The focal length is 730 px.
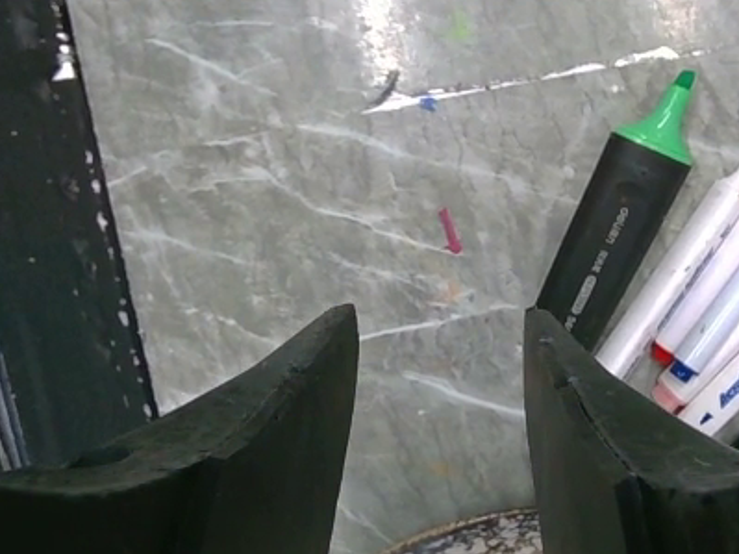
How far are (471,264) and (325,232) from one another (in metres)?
0.055

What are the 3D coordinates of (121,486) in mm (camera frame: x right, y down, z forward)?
(-20, 17, 62)

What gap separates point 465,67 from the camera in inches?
9.55

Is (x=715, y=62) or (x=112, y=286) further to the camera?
(x=112, y=286)

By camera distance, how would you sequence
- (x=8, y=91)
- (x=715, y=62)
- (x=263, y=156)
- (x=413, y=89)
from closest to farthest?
(x=715, y=62), (x=413, y=89), (x=263, y=156), (x=8, y=91)

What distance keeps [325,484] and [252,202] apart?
6.56 inches

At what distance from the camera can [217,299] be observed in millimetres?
287

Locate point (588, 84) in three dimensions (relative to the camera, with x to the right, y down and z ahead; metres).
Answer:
(0.072, -0.064, 0.232)

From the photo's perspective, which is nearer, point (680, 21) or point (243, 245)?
point (680, 21)

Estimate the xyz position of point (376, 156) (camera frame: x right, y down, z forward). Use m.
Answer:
(0.003, -0.043, 0.258)

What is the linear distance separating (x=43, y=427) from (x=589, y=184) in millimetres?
239

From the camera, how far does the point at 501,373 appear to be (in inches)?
10.27

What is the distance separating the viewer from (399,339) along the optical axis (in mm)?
269

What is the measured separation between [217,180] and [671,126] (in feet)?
0.532

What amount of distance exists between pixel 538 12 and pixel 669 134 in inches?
2.36

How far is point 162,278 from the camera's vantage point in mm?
292

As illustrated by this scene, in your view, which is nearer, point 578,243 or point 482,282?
point 578,243

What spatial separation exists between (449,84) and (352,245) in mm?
67

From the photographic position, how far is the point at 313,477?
116mm

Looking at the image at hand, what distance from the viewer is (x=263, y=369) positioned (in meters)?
0.112

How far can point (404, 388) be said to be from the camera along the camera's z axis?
10.74 inches

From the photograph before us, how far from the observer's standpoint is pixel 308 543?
113mm

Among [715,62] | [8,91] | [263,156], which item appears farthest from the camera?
[8,91]
